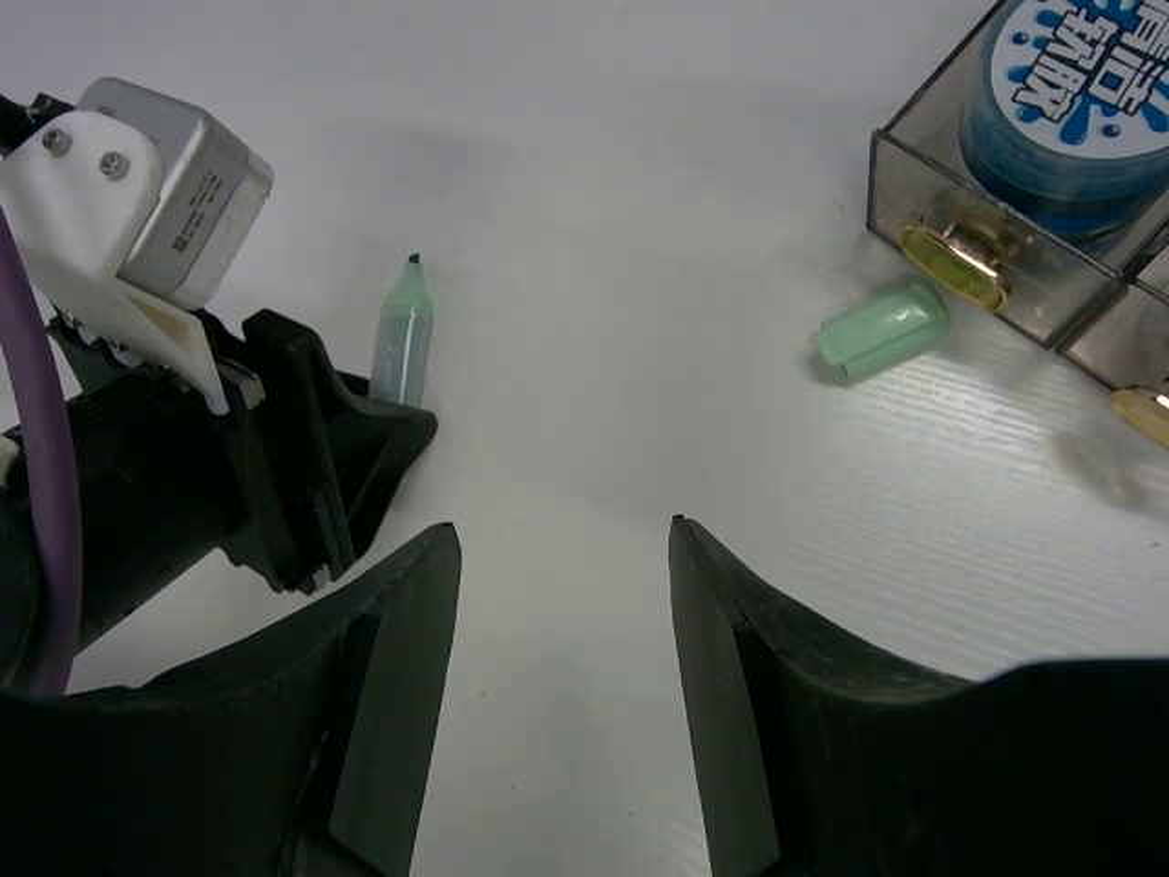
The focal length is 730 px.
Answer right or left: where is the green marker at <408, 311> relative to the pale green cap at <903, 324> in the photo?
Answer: left
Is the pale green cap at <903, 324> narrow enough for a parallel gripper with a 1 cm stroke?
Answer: nope
